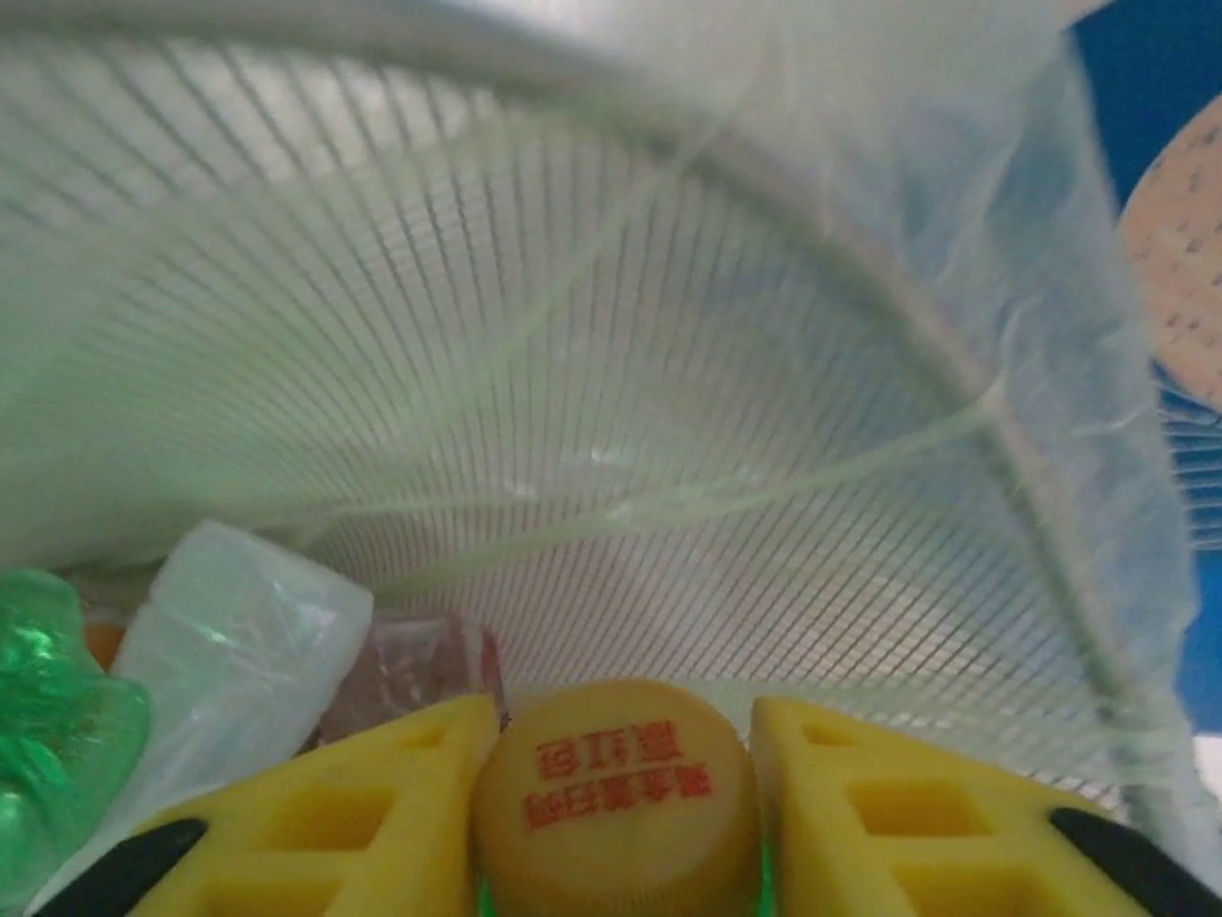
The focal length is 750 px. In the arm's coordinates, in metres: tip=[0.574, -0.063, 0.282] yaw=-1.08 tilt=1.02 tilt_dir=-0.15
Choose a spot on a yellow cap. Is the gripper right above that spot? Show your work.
Yellow cap: at (617, 807)
Going straight down, the gripper lands at: (624, 737)
Offset right in the picture ≈ -0.016 m
Offset up in the picture ≈ -0.005 m
Picture right, in the arm's axes = (cos(yaw), sin(yaw)) = (cos(-1.08), sin(-1.08)) = (0.471, -0.882)
Picture up, in the arm's axes = (-sin(yaw), cos(yaw)) = (0.882, 0.471)
Move = offset right * picture right + offset up * picture up = -0.016 * (0.471, -0.882) + (-0.005) * (0.882, 0.471) = (-0.012, 0.012) m
Goal = tip + move = (0.574, -0.063) + (-0.012, 0.012) = (0.562, -0.051) m
Distance to move = sqrt((-0.012)^2 + 0.012^2) = 0.017 m
Lined up (within 0.02 m)? 0.017 < 0.02, so yes
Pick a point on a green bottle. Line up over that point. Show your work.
Green bottle: at (73, 725)
Going straight down, the gripper lands at: (624, 737)
Offset right in the picture ≈ -0.045 m
Offset up in the picture ≈ 0.001 m
Picture right, in the arm's axes = (cos(yaw), sin(yaw)) = (cos(-1.08), sin(-1.08)) = (0.471, -0.882)
Picture up, in the arm's axes = (-sin(yaw), cos(yaw)) = (0.882, 0.471)
Move = offset right * picture right + offset up * picture up = -0.045 * (0.471, -0.882) + 0.001 * (0.882, 0.471) = (-0.020, 0.040) m
Goal = tip + move = (0.574, -0.063) + (-0.020, 0.040) = (0.554, -0.023) m
Distance to move = sqrt((-0.020)^2 + 0.040^2) = 0.045 m
Lined up before moving (within 0.02 m)? 0.045 >= 0.02, so no
